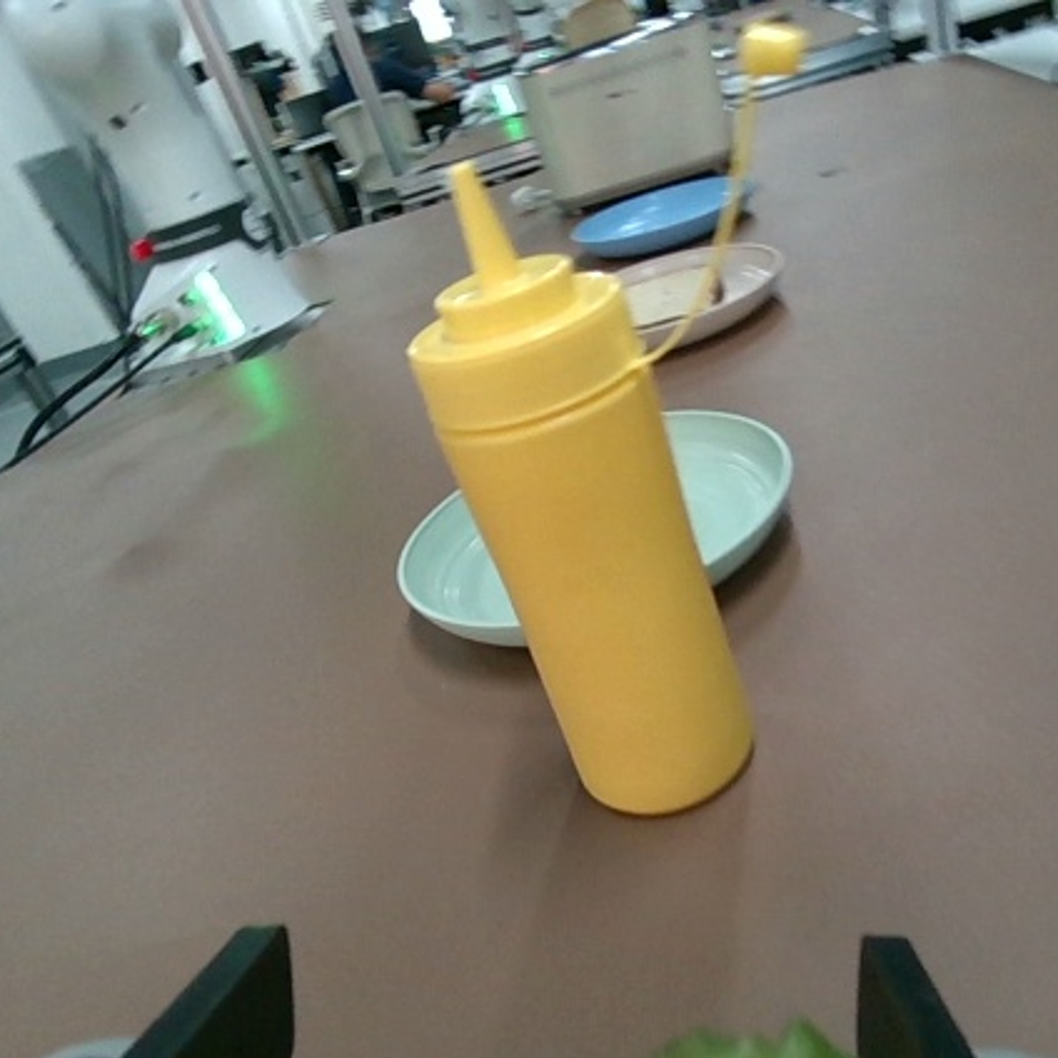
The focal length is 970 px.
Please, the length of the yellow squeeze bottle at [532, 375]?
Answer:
Roughly 20.1 centimetres
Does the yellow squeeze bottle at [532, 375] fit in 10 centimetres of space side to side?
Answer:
Yes
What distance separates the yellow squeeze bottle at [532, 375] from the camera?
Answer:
Roughly 24.4 centimetres
